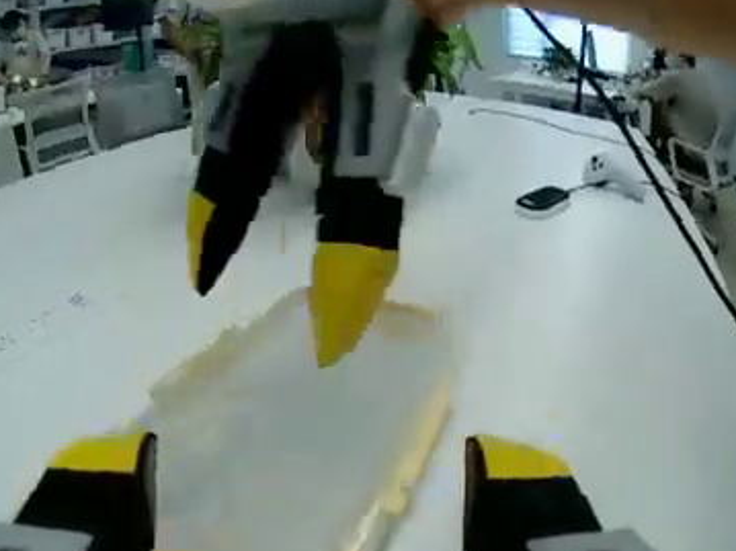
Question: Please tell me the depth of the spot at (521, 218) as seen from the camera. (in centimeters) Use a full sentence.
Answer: The distance between the lens and the spot at (521, 218) is 54.0 cm.

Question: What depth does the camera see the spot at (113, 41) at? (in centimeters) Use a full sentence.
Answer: In this image, the depth of the spot at (113, 41) is roughly 406.0 cm.

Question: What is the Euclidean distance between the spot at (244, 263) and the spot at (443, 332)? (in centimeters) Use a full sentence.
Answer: The real-world distance between the spot at (244, 263) and the spot at (443, 332) is approximately 20.8 cm.

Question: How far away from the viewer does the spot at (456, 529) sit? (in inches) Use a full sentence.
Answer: The estimated depth of the spot at (456, 529) from the camera is 7.6 in.

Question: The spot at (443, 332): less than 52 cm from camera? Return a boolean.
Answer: true

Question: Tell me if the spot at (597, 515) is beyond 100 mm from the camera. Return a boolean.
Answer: true

